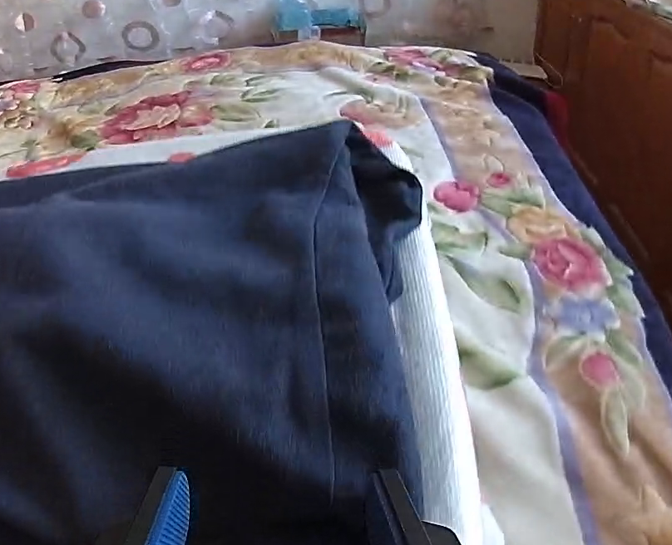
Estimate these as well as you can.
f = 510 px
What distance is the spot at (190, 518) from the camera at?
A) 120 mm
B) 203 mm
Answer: A) 120 mm
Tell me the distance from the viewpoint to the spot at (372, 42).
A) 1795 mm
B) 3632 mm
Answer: A) 1795 mm
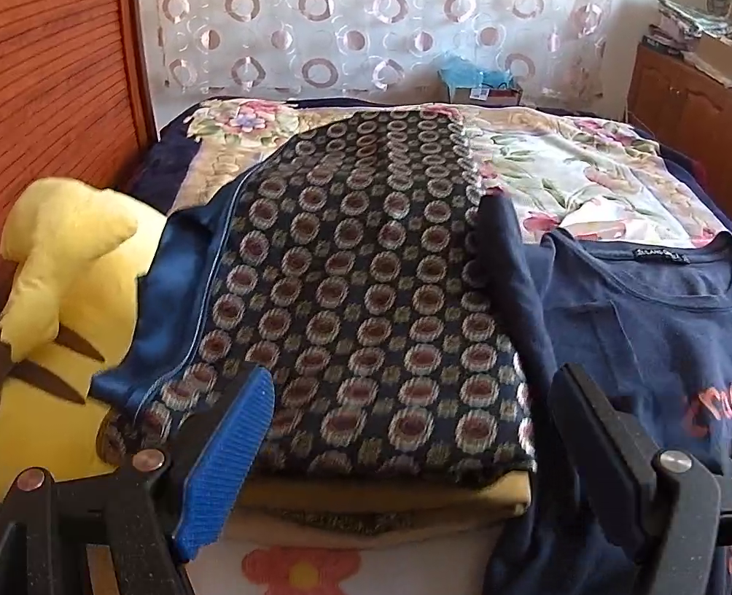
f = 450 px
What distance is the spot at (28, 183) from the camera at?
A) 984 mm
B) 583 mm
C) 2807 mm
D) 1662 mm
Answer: B) 583 mm
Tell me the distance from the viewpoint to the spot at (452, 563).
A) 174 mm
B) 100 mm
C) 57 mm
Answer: A) 174 mm
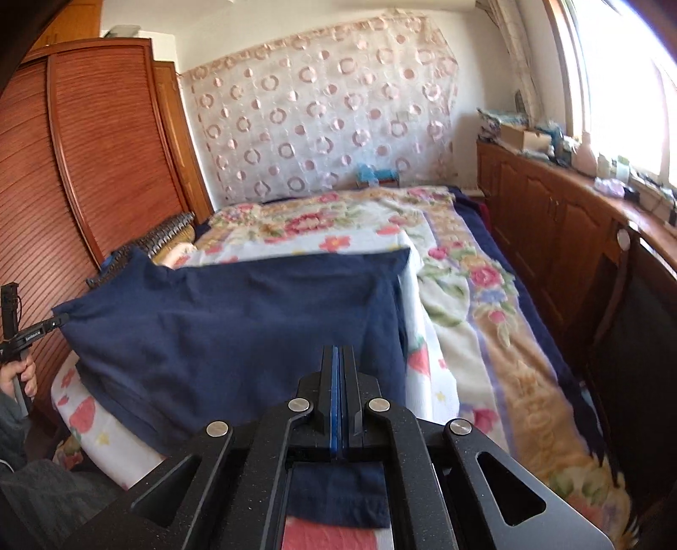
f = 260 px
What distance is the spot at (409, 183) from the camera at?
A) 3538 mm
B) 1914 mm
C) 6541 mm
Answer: B) 1914 mm
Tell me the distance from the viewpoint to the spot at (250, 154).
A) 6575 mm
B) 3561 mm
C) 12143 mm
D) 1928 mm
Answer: D) 1928 mm
